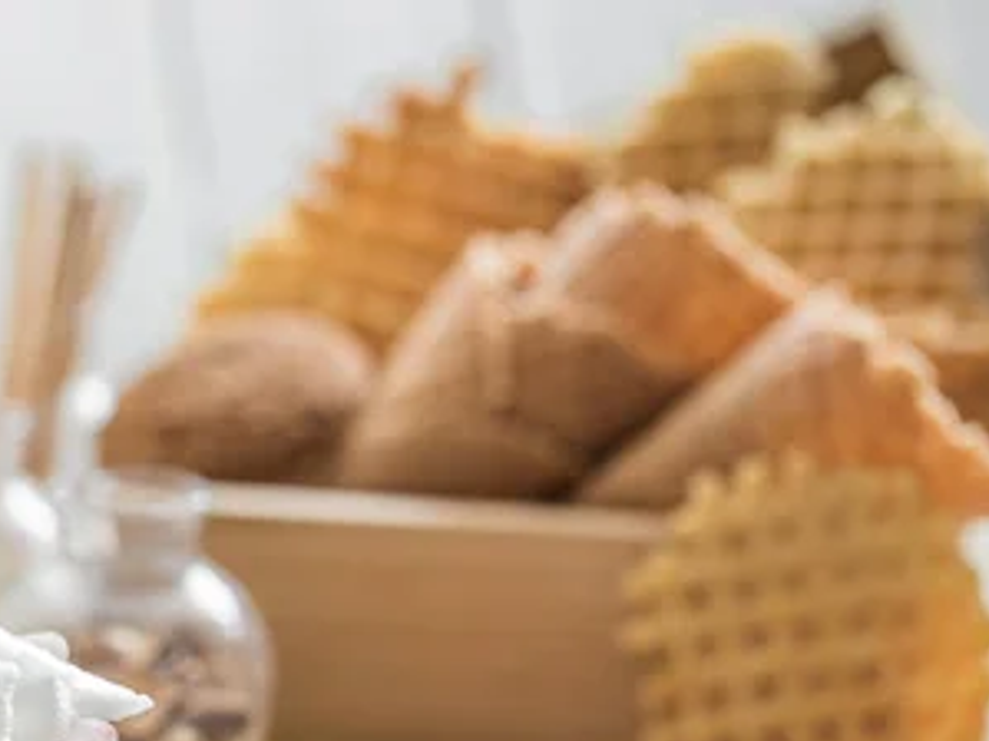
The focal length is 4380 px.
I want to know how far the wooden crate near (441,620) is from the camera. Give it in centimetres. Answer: 104.8
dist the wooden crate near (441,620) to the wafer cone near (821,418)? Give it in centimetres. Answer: 10.3
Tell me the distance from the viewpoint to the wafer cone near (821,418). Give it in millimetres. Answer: 1012
